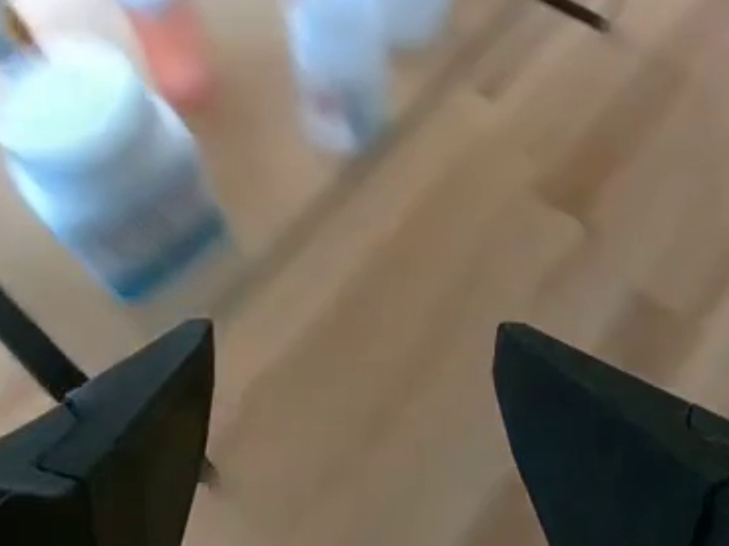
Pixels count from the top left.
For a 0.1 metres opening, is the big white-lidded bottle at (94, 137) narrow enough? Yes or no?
yes

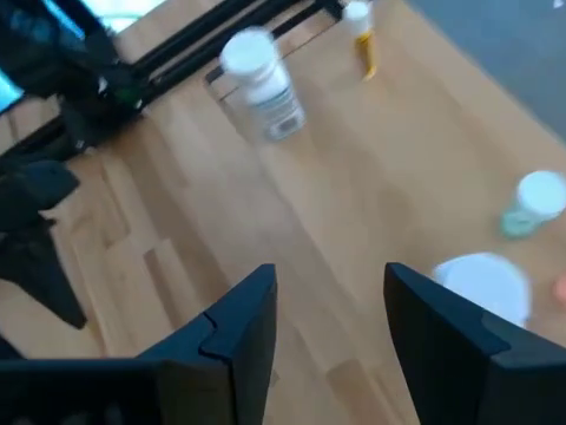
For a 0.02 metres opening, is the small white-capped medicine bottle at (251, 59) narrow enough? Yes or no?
no

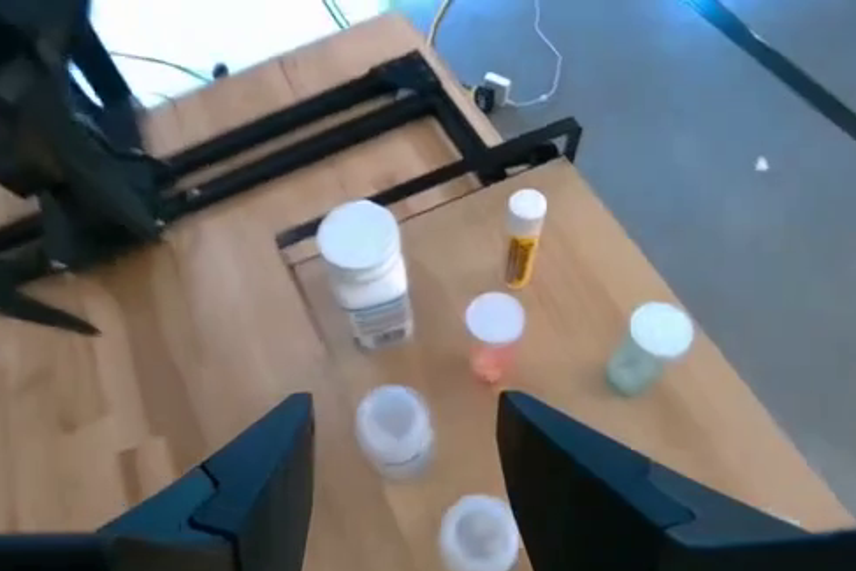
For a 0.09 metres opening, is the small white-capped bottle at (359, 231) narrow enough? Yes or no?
yes

